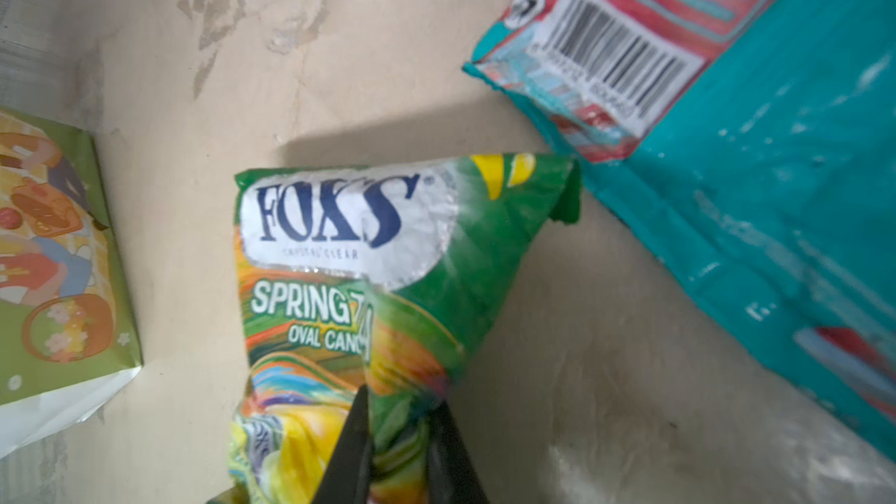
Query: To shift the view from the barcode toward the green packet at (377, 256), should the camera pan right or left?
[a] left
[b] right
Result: a
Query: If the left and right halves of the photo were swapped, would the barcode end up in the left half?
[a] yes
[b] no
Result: a
